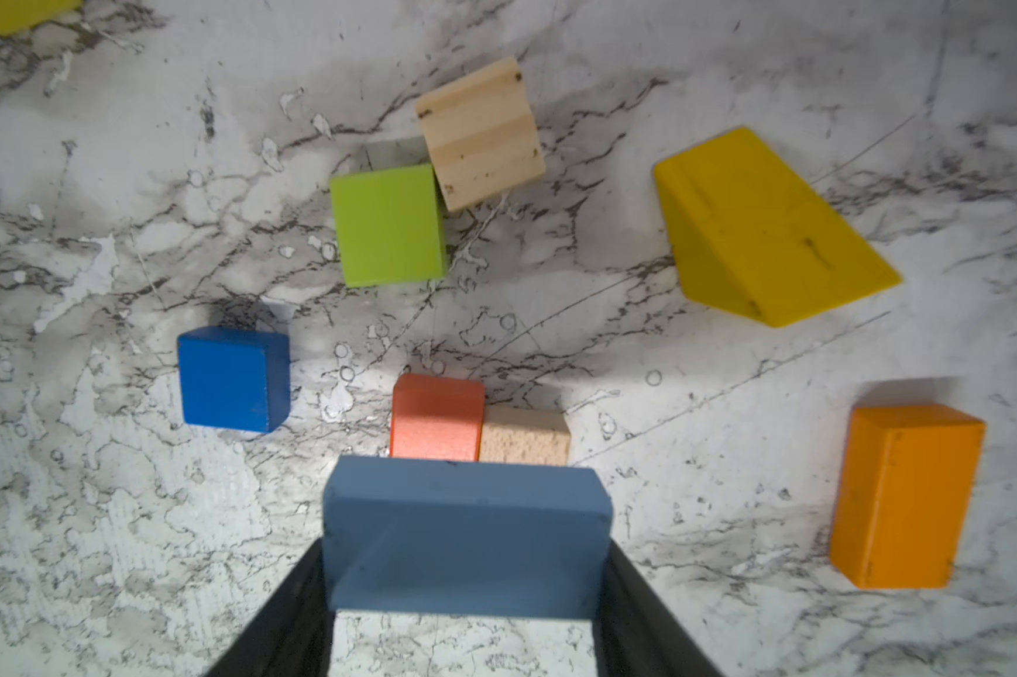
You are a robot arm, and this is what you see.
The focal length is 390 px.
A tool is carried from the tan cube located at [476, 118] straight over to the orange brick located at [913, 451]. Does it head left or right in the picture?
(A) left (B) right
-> B
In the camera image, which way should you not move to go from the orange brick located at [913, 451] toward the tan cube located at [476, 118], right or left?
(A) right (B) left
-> A
